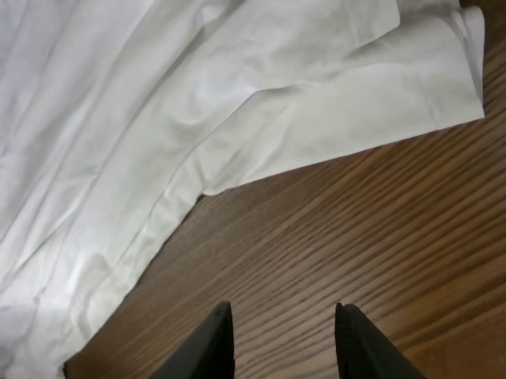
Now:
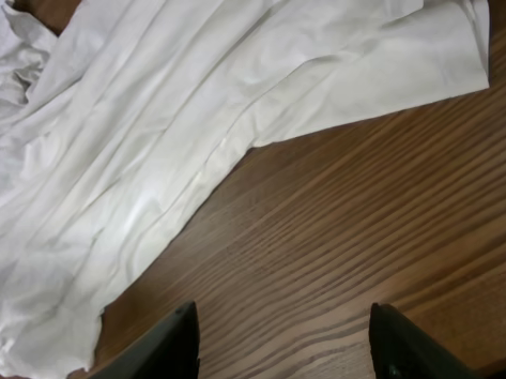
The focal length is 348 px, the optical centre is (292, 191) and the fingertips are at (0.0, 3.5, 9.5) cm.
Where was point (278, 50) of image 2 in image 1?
[218, 83]
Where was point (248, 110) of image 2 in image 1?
[191, 156]
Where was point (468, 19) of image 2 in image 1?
[457, 37]
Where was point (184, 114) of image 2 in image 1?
[115, 160]
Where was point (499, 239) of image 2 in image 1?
[495, 281]
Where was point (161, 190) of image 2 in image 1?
[104, 244]
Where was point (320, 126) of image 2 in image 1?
[281, 168]
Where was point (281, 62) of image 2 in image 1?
[224, 97]
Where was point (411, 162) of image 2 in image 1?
[393, 203]
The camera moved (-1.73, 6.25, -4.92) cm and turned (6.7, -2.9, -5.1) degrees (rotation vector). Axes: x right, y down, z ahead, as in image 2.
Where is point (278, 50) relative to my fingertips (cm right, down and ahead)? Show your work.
In image 1: (218, 83)
Lens distortion: small
With the camera's turn undone = (218, 83) rotated by (-6.7, 2.9, 5.1) degrees = (246, 122)
Shift in y = 122 - 50 = 72 px
Pixels from centre = 122 - 191 = -69 px
Depth = (focal length * move down - pixels from centre * move ahead) / shift = (348 * 6.25 - (-69) * (-4.92)) / 72 = (2175 - 339.48) / 72 = 1835.52 / 72 = 25.5 cm
Right of the camera = (x - centre x) * depth / focal length = (278 - 292) * 25.5 / 348 = -1.0 cm
Down from the camera = (y - centre y) * depth / focal length = (50 - 191) * 25.5 / 348 = -10.3 cm
Offset = (right, down, depth) - fingertips = (-1.0, -10.3, 25.5) - (0.0, 3.5, 9.5) = (-1.0, -13.8, 16.0) cm
Between the fingers? no
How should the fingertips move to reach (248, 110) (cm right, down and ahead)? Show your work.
In image 1: (191, 156)
Lens distortion: small
With the camera's turn undone = (191, 156) rotated by (-6.7, 2.9, 5.1) degrees = (212, 189)
Shift in y = 189 - 110 = 79 px
Pixels from centre = 189 - 191 = -2 px
Depth = (focal length * move down - pixels from centre * move ahead) / shift = (348 * 6.25 - (-2) * (-4.92)) / 79 = (2175 - 9.84) / 79 = 2165.16 / 79 = 27.4 cm
Right of the camera = (x - centre x) * depth / focal length = (248 - 292) * 27.4 / 348 = -3.5 cm
Down from the camera = (y - centre y) * depth / focal length = (110 - 191) * 27.4 / 348 = -6.4 cm
Offset = (right, down, depth) - fingertips = (-3.5, -6.4, 27.4) - (0.0, 3.5, 9.5) = (-3.5, -9.9, 17.9) cm
Between the fingers? no
